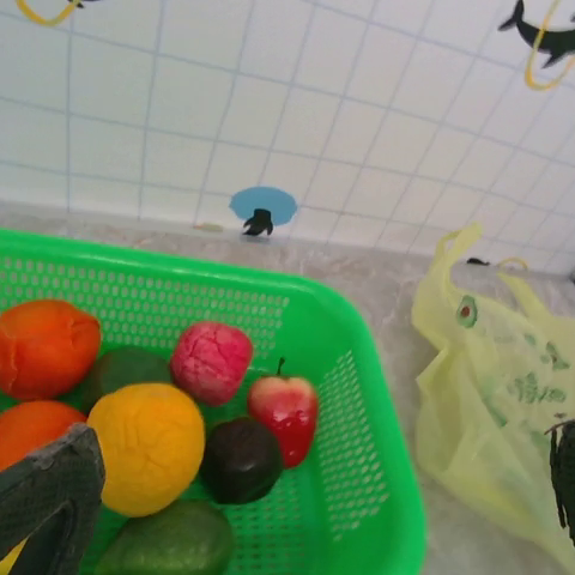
Give me the in-plane correction for aiming the gripper at the dark green fruit at pixel [242, 466].
Options: right by 5.7 centimeters, up by 18.3 centimeters | left by 5.7 centimeters, up by 18.3 centimeters | left by 5.7 centimeters, down by 18.3 centimeters | right by 5.7 centimeters, down by 18.3 centimeters
left by 5.7 centimeters, down by 18.3 centimeters

Work out how far left or right the green basket at pixel [343, 514] is from the claw.
right by 1.3 centimeters

Teleop check — nudging the hand 8.2 centimeters forward, would it still be short of the dark green fruit at pixel [242, 466]?
Options: No | Yes
Yes

How far do I need to slide sideways to line up with the bag at pixel [510, 374]?
Options: left by 18.6 centimeters | right by 18.6 centimeters
right by 18.6 centimeters

How far forward of the tool tip is the green basket at pixel [343, 514], along the tool axis?
Options: 29.9 centimeters | 15.8 centimeters | 8.4 centimeters
15.8 centimeters

How far does the bag at pixel [510, 374] lie from the point of view of this shot?
Options: 18.0 centimeters | 29.0 centimeters | 46.7 centimeters
46.7 centimeters

